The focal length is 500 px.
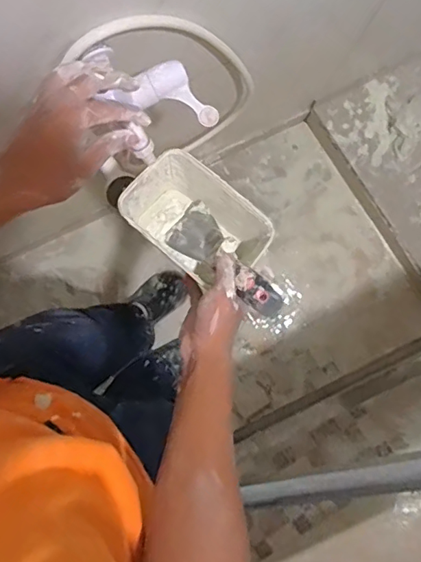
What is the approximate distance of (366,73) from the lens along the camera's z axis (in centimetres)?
126.8

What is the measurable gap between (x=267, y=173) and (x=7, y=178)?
1.060 m

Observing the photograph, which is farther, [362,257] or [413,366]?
[362,257]

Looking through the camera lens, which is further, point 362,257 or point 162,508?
point 362,257

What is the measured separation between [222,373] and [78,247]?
95.1 centimetres

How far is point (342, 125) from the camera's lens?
52.03 inches

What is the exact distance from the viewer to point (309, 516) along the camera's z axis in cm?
144.6

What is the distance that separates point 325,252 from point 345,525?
732mm

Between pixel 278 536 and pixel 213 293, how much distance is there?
3.764ft

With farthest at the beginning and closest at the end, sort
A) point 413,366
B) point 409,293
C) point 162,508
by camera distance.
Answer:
point 409,293 > point 413,366 > point 162,508

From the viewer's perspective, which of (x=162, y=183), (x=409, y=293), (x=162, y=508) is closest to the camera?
(x=162, y=508)

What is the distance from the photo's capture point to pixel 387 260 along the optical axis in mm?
1383

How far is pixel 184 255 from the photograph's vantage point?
645 millimetres

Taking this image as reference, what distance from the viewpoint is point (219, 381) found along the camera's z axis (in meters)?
0.525

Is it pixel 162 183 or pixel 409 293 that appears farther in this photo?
pixel 409 293

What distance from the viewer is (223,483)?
47.9cm

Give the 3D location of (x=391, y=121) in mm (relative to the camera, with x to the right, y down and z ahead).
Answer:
(478, -428, 1301)

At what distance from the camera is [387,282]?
138.1 centimetres

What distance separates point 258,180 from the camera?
1.381m

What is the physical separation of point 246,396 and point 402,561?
57.1 centimetres

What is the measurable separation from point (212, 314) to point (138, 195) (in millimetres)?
186

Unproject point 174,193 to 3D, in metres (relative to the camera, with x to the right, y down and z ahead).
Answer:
(-0.051, -0.125, 0.692)

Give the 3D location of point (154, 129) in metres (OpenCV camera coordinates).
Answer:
(-0.105, -0.288, 0.914)
